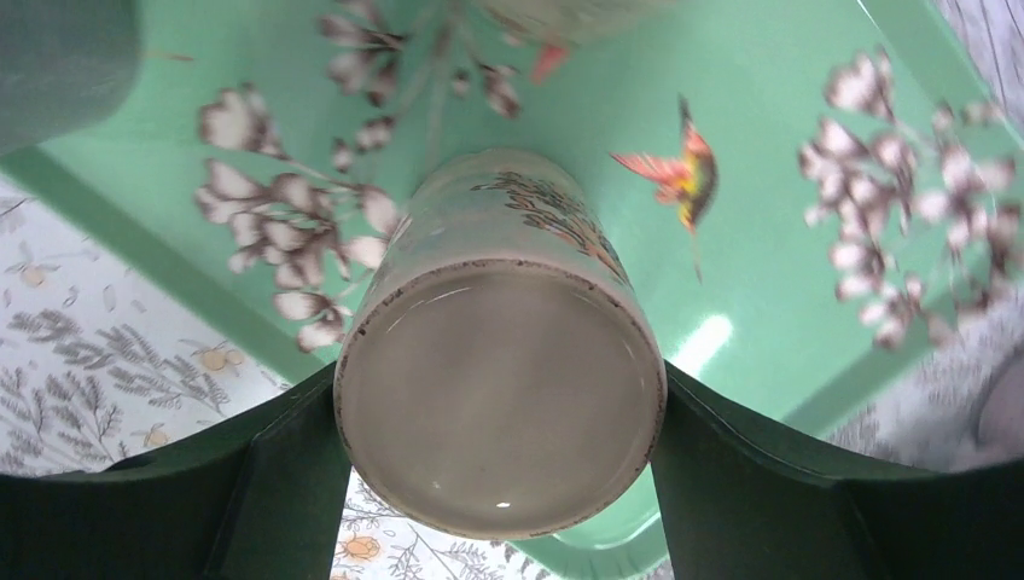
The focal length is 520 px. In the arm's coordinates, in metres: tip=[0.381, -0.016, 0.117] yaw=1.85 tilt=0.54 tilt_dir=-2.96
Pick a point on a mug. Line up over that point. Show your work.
Mug: pixel (499, 380)
Going straight down, the gripper lands at: (506, 360)
Offset right in the image ~ -0.004 m
Offset up in the image ~ 0.016 m, after correcting for the viewing angle (in raw pixels, the point is below the landing spot)
Image right, in the arm's axes = (cos(yaw), sin(yaw)) = (cos(1.85), sin(1.85)) = (-0.276, 0.961)
Image up, in the arm's axes = (-sin(yaw), cos(yaw)) = (-0.961, -0.276)
Move = offset right * image right + offset up * image up = -0.004 * (-0.276, 0.961) + 0.016 * (-0.961, -0.276) = (-0.014, -0.008) m
Target = tip + move = (0.381, -0.016) + (-0.014, -0.008) = (0.367, -0.024) m
Length of the move = sqrt((-0.014)**2 + (-0.008)**2) = 0.016 m
Lined up before moving (within 0.02 m)? 0.016 < 0.02, so yes
